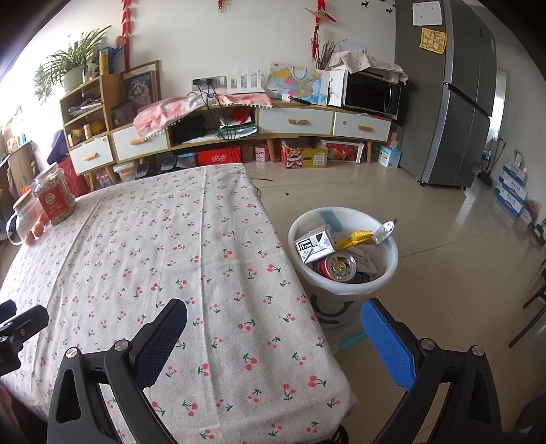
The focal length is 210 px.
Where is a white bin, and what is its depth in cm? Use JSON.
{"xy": [389, 270], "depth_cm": 27.9}
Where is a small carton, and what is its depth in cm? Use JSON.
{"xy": [314, 244], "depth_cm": 28.3}
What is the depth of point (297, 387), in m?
0.160
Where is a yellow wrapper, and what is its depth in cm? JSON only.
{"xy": [357, 237], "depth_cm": 27.9}
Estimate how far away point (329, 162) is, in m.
1.368
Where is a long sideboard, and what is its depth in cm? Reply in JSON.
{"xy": [239, 133], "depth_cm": 107.7}
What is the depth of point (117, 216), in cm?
34.9
